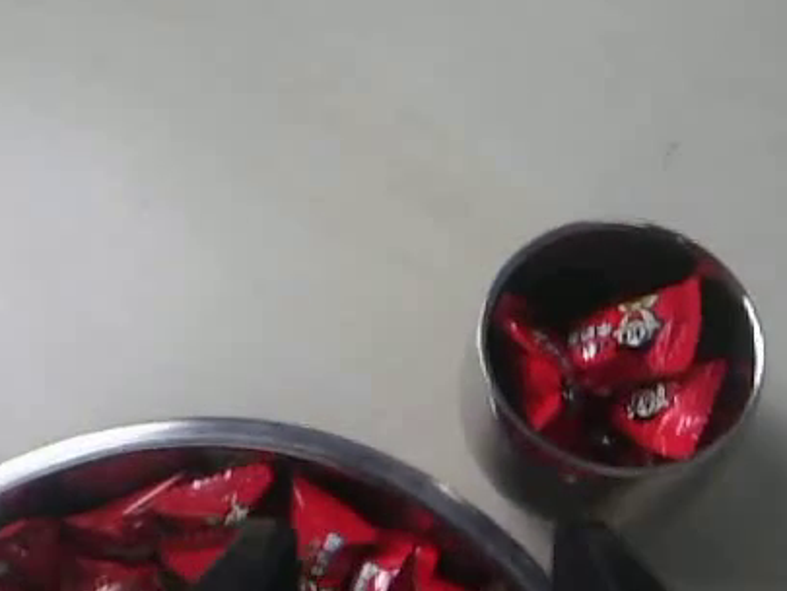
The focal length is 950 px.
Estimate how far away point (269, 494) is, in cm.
26.0
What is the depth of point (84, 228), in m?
0.325
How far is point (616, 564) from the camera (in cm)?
10.2
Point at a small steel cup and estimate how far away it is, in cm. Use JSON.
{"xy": [581, 267], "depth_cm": 24.7}
